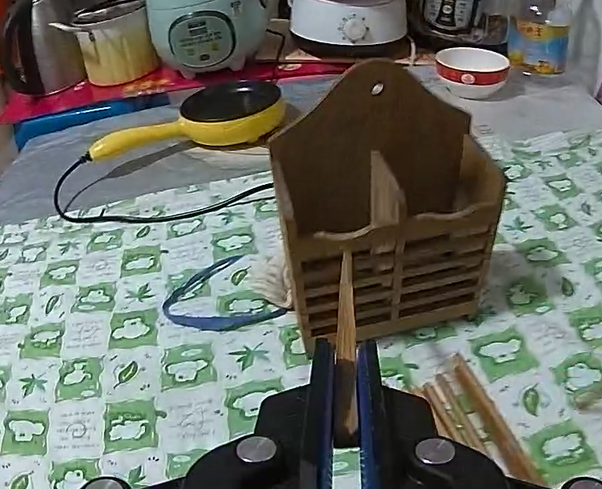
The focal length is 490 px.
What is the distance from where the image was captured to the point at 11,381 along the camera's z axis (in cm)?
35.0

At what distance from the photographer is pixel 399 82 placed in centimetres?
29.9

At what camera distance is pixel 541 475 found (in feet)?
0.855

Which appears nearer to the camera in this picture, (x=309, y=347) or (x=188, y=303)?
(x=309, y=347)

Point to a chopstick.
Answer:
(347, 326)

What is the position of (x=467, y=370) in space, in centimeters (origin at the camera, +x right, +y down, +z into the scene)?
(11.8, 9.2, 33.2)

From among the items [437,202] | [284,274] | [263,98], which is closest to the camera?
[437,202]

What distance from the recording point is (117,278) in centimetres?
44.6

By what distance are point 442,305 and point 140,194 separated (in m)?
0.382

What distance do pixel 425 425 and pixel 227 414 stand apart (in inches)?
10.47

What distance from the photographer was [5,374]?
0.358 metres

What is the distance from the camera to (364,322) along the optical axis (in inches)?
13.72

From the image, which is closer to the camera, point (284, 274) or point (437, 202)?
point (437, 202)

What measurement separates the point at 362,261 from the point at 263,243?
0.172 m

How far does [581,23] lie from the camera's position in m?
0.769

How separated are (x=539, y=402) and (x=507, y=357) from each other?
0.148ft

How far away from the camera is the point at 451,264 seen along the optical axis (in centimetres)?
32.8

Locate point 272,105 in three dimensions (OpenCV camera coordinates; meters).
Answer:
(-0.040, -0.186, 0.643)

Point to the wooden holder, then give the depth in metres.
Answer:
(392, 198), 0.297 metres
